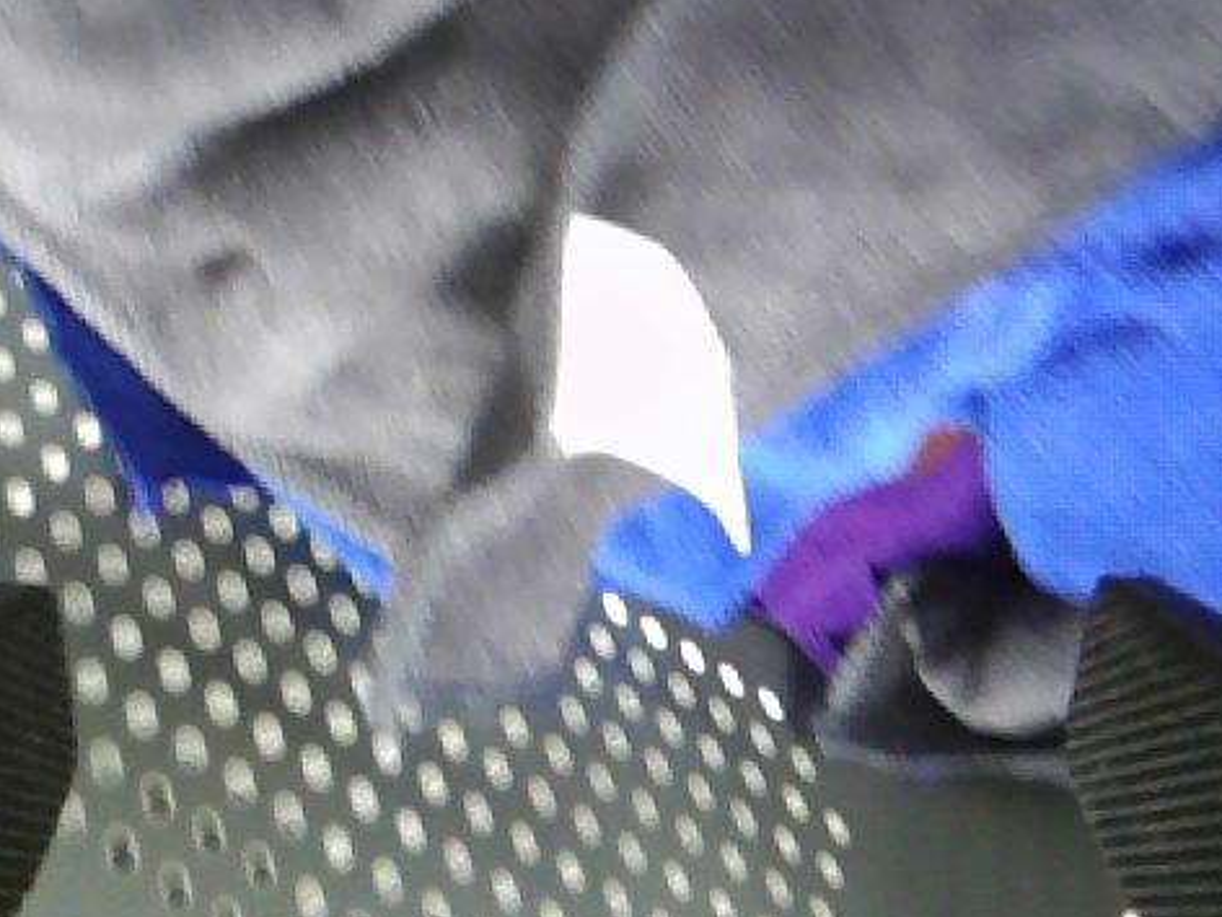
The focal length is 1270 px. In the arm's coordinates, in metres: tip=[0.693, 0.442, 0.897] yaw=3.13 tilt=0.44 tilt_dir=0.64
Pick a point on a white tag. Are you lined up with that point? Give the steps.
White tag: at (640, 366)
Where the gripper would land: (759, 263)
Gap right in the picture ≈ -0.011 m
Gap up in the picture ≈ -0.006 m
Picture right, in the arm's axes = (cos(yaw), sin(yaw)) = (cos(3.13), sin(3.13)) = (-1.000, 0.012)
Picture up, in the arm's axes = (-sin(yaw), cos(yaw)) = (-0.012, -1.000)
Move = gap right × picture right + gap up × picture up = -0.011 × (-1.000, 0.012) + (-0.006) × (-0.012, -1.000) = (0.011, 0.006) m
Target = tip + move = (0.693, 0.442) + (0.011, 0.006) = (0.704, 0.448) m
Length of the move = √(0.011² + 0.006²) = 0.013 m
Lined up (within 0.02 m)? 0.013 < 0.02, so yes
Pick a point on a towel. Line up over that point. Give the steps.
Towel: at (270, 161)
Where the gripper would land: (759, 263)
Gap right in the picture ≈ -0.069 m
Gap up in the picture ≈ 0.009 m
Picture right, in the arm's axes = (cos(yaw), sin(yaw)) = (cos(3.13), sin(3.13)) = (-1.000, 0.012)
Picture up, in the arm's axes = (-sin(yaw), cos(yaw)) = (-0.012, -1.000)
Move = gap right × picture right + gap up × picture up = -0.069 × (-1.000, 0.012) + 0.009 × (-0.012, -1.000) = (0.069, -0.010) m
Target = tip + move = (0.693, 0.442) + (0.069, -0.010) = (0.762, 0.432) m
Length of the move = √(0.069² + (-0.010)²) = 0.070 m
Lined up to begin with (within 0.02 m)? 0.070 ≥ 0.02, so no
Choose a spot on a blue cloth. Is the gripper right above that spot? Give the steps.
Blue cloth: at (1122, 420)
Where the gripper would land: (759, 263)
Gap right in the picture ≈ 0.055 m
Gap up in the picture ≈ -0.028 m
Picture right, in the arm's axes = (cos(yaw), sin(yaw)) = (cos(3.13), sin(3.13)) = (-1.000, 0.012)
Picture up, in the arm's axes = (-sin(yaw), cos(yaw)) = (-0.012, -1.000)
Move = gap right × picture right + gap up × picture up = 0.055 × (-1.000, 0.012) + (-0.028) × (-0.012, -1.000) = (-0.055, 0.029) m
Target = tip + move = (0.693, 0.442) + (-0.055, 0.029) = (0.638, 0.471) m
Length of the move = √((-0.055)² + 0.029²) = 0.062 m
Lined up (within 0.02 m)? 0.062 ≥ 0.02, so no
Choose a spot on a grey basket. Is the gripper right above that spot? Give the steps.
Grey basket: at (270, 786)
Where the gripper would land: (759, 263)
Gap right in the picture ≈ -0.074 m
Gap up in the picture ≈ -0.116 m
Picture right, in the arm's axes = (cos(yaw), sin(yaw)) = (cos(3.13), sin(3.13)) = (-1.000, 0.012)
Picture up, in the arm's axes = (-sin(yaw), cos(yaw)) = (-0.012, -1.000)
Move = gap right × picture right + gap up × picture up = -0.074 × (-1.000, 0.012) + (-0.116) × (-0.012, -1.000) = (0.075, 0.115) m
Target = tip + move = (0.693, 0.442) + (0.075, 0.115) = (0.768, 0.557) m
Length of the move = √(0.075² + 0.115²) = 0.137 m
Lined up (within 0.02 m)? 0.137 ≥ 0.02, so no
